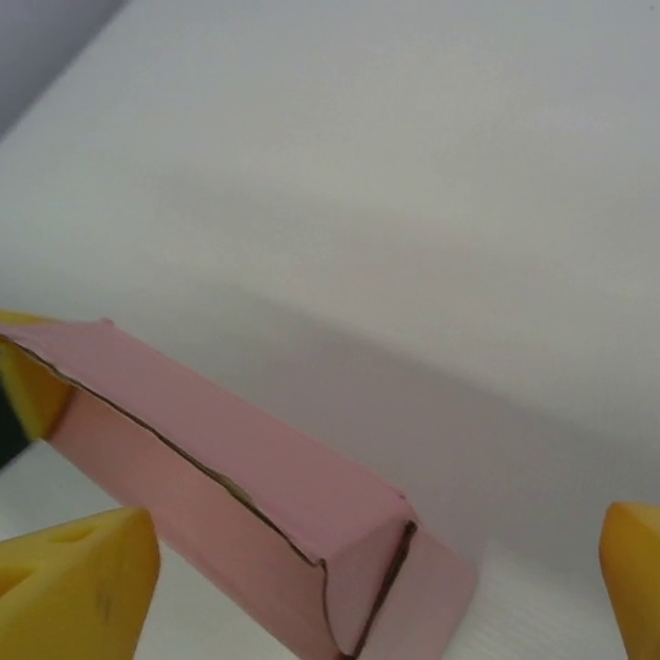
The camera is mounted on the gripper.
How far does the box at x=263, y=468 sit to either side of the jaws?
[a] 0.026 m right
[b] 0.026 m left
b
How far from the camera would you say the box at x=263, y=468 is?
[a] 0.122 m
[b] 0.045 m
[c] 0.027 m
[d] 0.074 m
a
